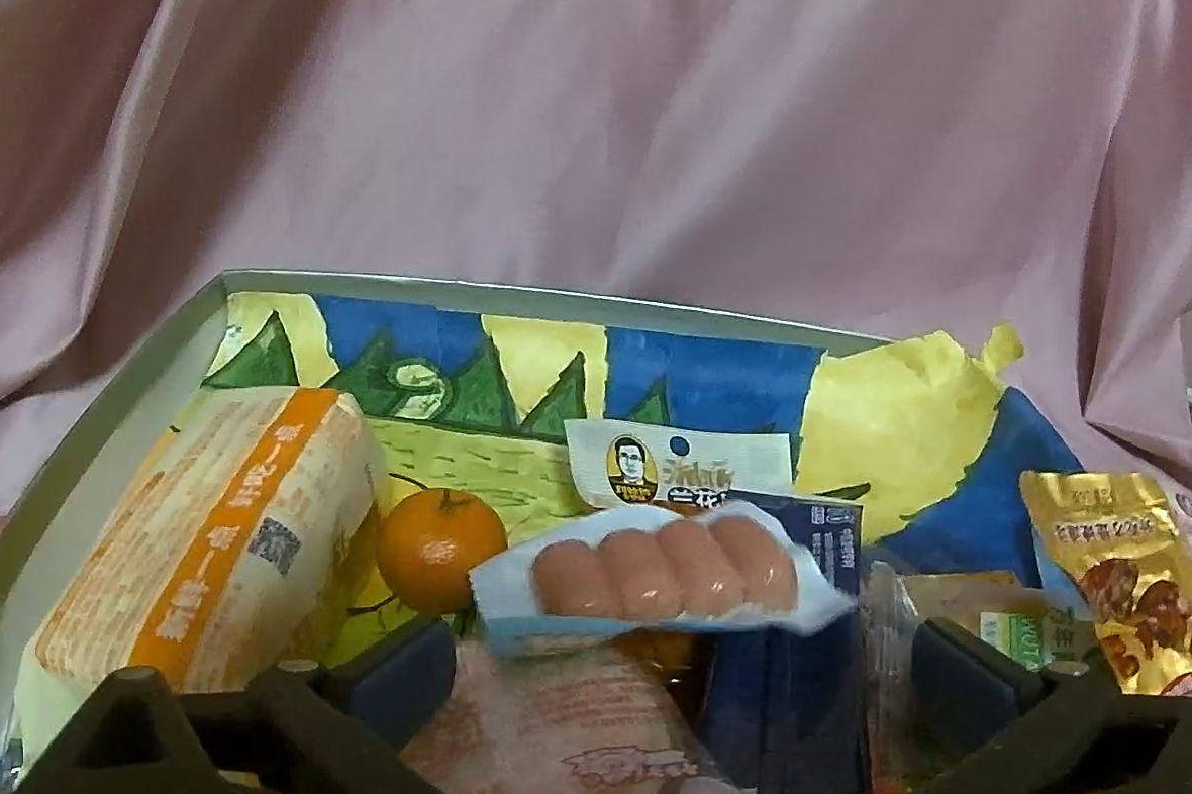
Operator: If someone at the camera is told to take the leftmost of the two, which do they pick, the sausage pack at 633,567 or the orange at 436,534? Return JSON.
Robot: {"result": "the orange"}
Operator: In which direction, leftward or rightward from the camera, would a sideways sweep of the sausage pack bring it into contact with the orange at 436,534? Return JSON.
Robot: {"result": "leftward"}
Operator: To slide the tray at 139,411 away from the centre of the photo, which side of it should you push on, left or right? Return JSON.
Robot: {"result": "right"}
